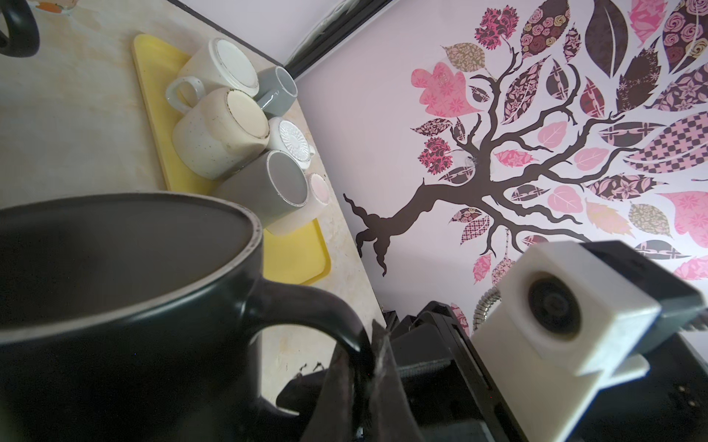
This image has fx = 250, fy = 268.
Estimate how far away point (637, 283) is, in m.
0.077
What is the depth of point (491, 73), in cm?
56.7
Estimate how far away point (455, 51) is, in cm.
58.9
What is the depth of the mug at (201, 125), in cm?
31.1
